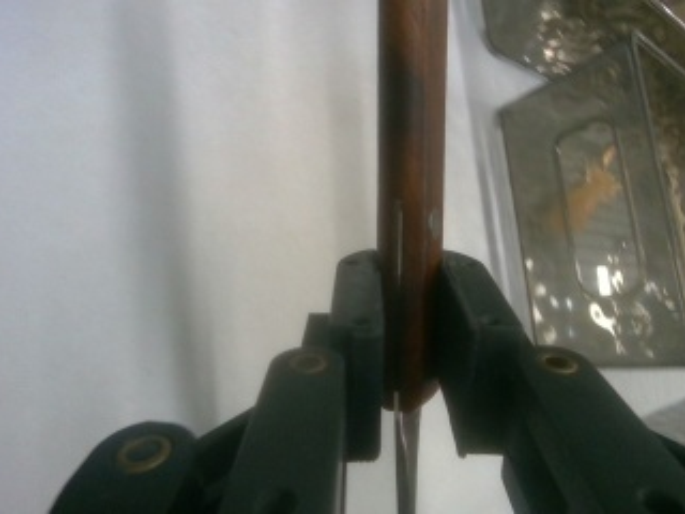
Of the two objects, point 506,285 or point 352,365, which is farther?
point 506,285

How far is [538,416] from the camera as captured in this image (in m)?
0.06

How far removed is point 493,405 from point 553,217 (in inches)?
7.15

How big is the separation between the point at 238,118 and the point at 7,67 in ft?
0.21

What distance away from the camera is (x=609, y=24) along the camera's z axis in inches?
9.86

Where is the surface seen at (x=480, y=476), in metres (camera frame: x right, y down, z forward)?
(0.061, 0.097, 0.201)

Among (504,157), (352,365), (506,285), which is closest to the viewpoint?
(352,365)

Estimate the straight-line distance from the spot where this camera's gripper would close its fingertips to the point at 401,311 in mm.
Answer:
22

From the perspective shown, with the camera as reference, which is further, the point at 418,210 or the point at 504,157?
the point at 504,157

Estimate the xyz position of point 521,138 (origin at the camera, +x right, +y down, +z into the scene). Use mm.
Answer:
(97, -65, 248)

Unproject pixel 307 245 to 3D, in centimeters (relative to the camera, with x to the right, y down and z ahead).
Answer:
(-1.3, -0.4, 17.2)

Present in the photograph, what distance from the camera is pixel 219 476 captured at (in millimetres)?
64

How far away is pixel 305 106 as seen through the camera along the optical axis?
0.604ft

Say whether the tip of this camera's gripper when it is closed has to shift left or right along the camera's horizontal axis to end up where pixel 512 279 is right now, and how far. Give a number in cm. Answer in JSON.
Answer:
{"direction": "right", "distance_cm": 7.6}

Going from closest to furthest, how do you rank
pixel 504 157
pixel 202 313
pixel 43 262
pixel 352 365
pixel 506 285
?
pixel 352 365
pixel 43 262
pixel 202 313
pixel 506 285
pixel 504 157

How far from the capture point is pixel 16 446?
114 mm

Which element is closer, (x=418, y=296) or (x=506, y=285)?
(x=418, y=296)

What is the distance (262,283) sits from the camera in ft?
0.52

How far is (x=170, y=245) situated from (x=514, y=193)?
0.602ft

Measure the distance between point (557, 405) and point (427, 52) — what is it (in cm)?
6.1

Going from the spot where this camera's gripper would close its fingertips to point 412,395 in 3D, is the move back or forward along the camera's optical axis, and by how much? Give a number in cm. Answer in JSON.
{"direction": "back", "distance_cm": 2.0}

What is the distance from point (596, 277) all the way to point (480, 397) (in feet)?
0.55

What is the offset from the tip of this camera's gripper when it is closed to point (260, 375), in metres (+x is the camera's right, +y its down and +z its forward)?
(-0.041, 0.030, 0.041)

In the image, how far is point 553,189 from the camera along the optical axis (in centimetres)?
23.1

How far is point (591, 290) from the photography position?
21.4 centimetres

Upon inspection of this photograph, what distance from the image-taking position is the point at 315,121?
0.610ft

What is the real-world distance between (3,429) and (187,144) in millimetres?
92
